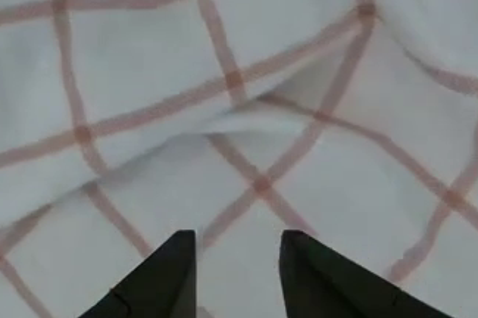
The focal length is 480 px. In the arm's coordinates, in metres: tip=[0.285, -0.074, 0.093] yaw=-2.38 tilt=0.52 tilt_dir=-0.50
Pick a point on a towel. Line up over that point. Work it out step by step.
Towel: at (237, 74)
Going straight down, the gripper lands at: (266, 246)
Gap right in the picture ≈ -0.010 m
Gap up in the picture ≈ 0.073 m
Picture right, in the arm's axes = (cos(yaw), sin(yaw)) = (cos(-2.38), sin(-2.38)) = (-0.724, -0.690)
Picture up, in the arm's axes = (-sin(yaw), cos(yaw)) = (0.690, -0.724)
Move = gap right * picture right + gap up * picture up = -0.010 * (-0.724, -0.690) + 0.073 * (0.690, -0.724) = (0.058, -0.046) m
New position = tip + move = (0.285, -0.074) + (0.058, -0.046) = (0.343, -0.120) m
Distance to move = sqrt(0.058^2 + (-0.046)^2) = 0.074 m
Lined up already (within 0.02 m)? 0.074 >= 0.02, so no
